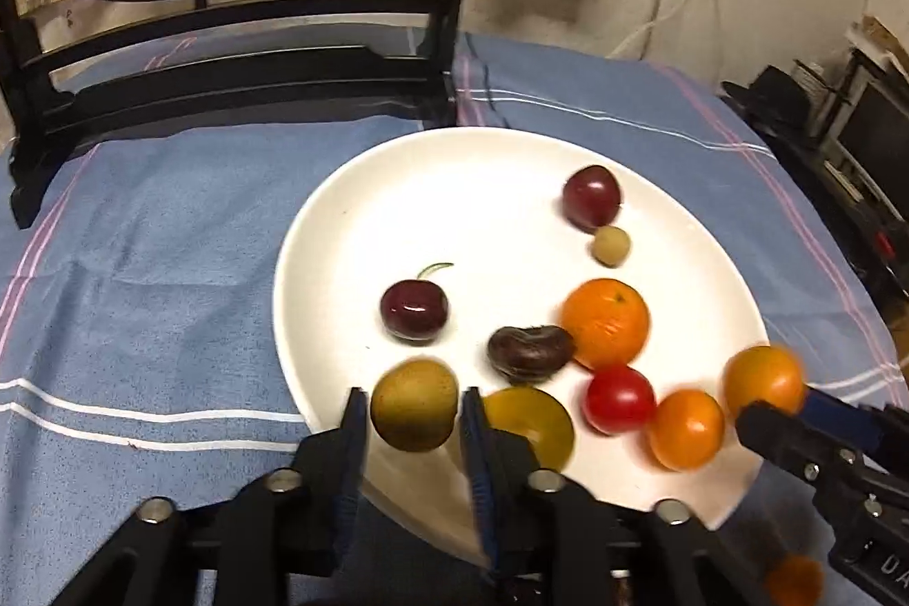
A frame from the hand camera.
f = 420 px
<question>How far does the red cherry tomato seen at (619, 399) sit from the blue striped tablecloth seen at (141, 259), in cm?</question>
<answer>25.4cm</answer>
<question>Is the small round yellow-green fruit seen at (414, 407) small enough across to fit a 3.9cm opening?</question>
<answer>yes</answer>
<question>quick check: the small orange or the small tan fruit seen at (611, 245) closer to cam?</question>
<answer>the small orange</answer>
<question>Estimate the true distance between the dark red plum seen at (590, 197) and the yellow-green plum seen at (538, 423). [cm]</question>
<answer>15.2cm</answer>
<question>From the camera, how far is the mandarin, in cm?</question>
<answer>16.8cm</answer>
